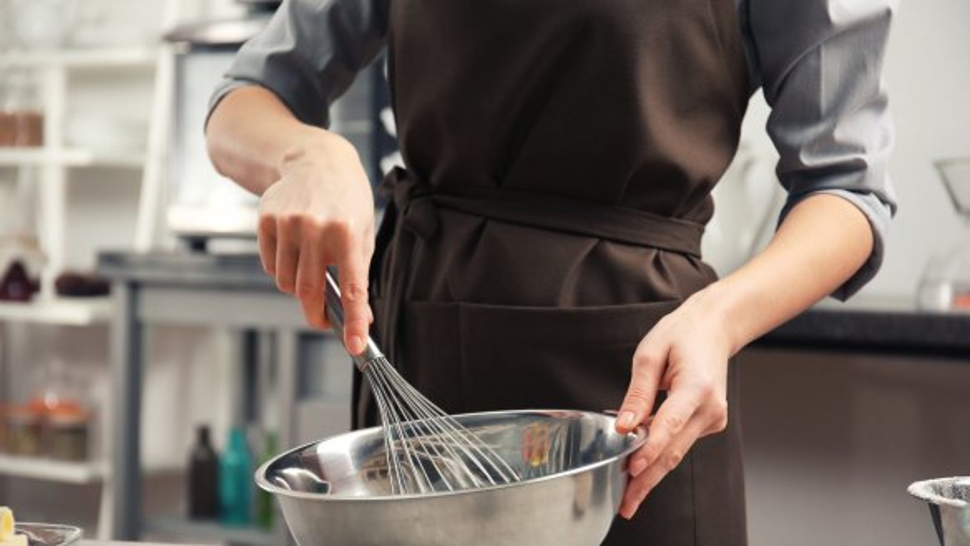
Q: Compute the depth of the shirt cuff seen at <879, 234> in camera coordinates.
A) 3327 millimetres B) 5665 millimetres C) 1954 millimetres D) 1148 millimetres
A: C
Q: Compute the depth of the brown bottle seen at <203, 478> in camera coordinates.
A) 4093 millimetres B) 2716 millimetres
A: A
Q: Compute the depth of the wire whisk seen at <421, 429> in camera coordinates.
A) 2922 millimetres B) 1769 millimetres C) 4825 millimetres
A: B
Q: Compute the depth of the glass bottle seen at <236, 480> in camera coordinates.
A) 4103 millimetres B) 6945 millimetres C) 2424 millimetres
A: A
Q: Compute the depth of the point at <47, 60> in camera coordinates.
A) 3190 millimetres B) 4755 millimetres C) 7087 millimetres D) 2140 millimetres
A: B
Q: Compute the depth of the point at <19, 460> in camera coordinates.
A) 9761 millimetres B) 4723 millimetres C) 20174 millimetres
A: B
